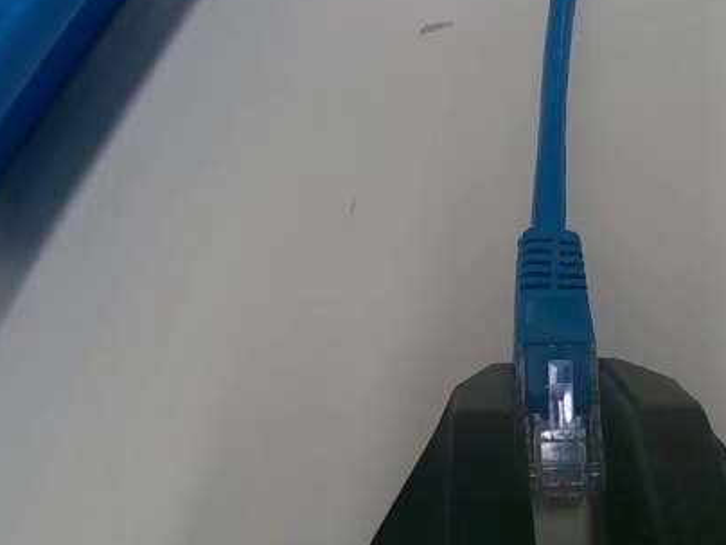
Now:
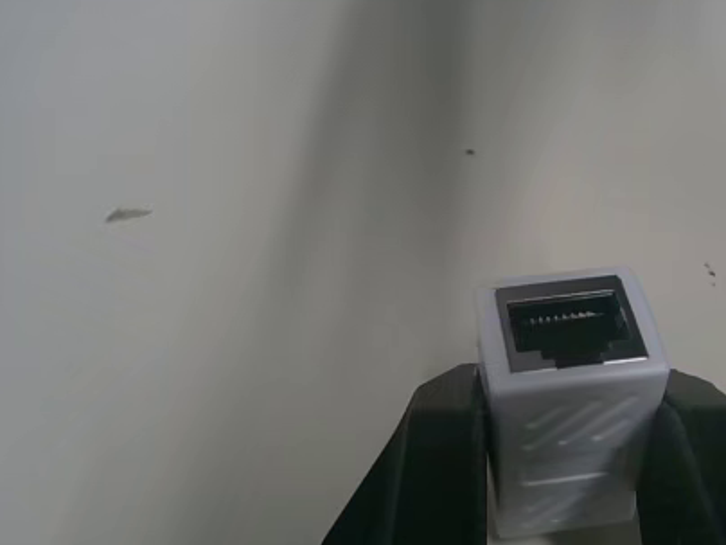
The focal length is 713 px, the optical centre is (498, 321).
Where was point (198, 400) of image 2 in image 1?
[512, 157]
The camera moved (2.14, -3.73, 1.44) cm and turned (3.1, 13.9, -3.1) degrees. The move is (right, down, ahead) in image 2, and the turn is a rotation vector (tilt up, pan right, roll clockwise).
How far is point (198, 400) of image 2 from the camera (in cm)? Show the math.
Match in image 1: (512, 157)
Lens distortion: small
Without the rotation = (512, 157) rotated by (-3.1, -13.9, 3.1) degrees = (345, 190)
Shift in y = 190 - 400 = -210 px
Pixels from centre = 190 - 321 = -131 px
Depth = (focal length * move down - pixels from centre * move ahead) / shift = (713 * (-3.73) - (-131) * 1.44) / (-210) = (-2659.49 - (-188.64)) / (-210) = -2470.85 / (-210) = 11.8 cm
